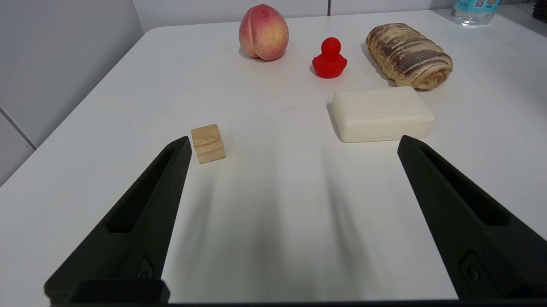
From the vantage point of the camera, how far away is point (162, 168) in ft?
0.323

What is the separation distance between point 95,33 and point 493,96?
556 mm

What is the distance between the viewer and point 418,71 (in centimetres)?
31.2

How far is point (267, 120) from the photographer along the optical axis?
307mm

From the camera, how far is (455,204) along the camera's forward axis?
0.083m

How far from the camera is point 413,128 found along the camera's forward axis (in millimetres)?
261

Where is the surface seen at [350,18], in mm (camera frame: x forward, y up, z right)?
(545, 276, 145)

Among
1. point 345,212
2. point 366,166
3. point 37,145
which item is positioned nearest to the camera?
point 345,212

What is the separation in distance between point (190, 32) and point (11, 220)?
17.08 inches

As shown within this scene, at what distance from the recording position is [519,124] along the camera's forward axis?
10.95 inches

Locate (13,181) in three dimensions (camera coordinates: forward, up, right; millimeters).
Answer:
(256, -22, -247)

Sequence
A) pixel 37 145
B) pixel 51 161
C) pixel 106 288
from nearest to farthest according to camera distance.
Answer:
1. pixel 106 288
2. pixel 51 161
3. pixel 37 145

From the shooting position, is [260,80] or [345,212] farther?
[260,80]

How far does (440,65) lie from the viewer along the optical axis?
0.309 meters

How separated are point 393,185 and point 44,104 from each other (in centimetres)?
38.0

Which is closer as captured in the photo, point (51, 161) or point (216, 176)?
point (216, 176)

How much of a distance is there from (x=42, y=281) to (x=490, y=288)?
0.246 metres

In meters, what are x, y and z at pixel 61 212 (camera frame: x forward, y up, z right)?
(0.226, -0.046, -0.179)

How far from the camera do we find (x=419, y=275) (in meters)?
0.173

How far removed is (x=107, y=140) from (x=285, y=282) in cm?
24.4

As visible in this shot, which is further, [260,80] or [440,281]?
[260,80]

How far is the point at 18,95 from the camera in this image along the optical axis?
0.910ft

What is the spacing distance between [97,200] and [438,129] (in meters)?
0.327
